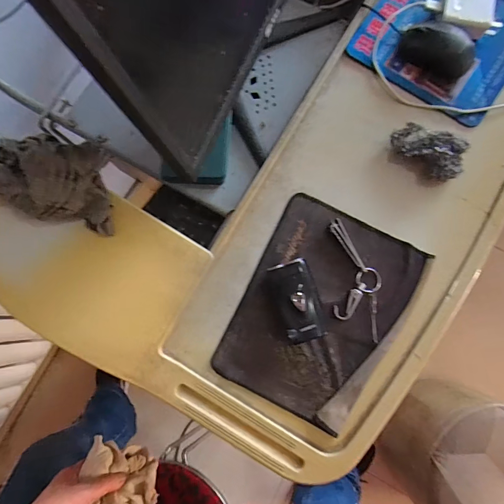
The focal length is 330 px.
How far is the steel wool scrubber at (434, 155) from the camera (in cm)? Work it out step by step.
Endpoints: (389, 141), (462, 162)
Physical size ≈ 9.4 cm
Apparent size = sqrt((462 - 389)^2 + (162 - 141)^2) = 76 px
Depth = focal length * physical size / apparent size = 330 * 9.4 / 76 = 40.8 cm
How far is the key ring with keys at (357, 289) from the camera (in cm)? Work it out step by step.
Endpoints: (337, 218), (377, 344)
Physical size ≈ 15.9 cm
Apparent size = sqrt((377 - 337)^2 + (344 - 218)^2) = 132 px
Depth = focal length * physical size / apparent size = 330 * 15.9 / 132 = 39.8 cm
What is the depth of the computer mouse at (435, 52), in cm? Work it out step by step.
Endpoints: (395, 52), (475, 52)
Physical size ≈ 10.4 cm
Apparent size = 475 - 395 = 80 px
Depth = focal length * physical size / apparent size = 330 * 10.4 / 80 = 42.9 cm
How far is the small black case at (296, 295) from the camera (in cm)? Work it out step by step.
Endpoints: (283, 263), (310, 341)
Physical size ≈ 9.5 cm
Apparent size = sqrt((310 - 283)^2 + (341 - 263)^2) = 83 px
Depth = focal length * physical size / apparent size = 330 * 9.5 / 83 = 37.8 cm
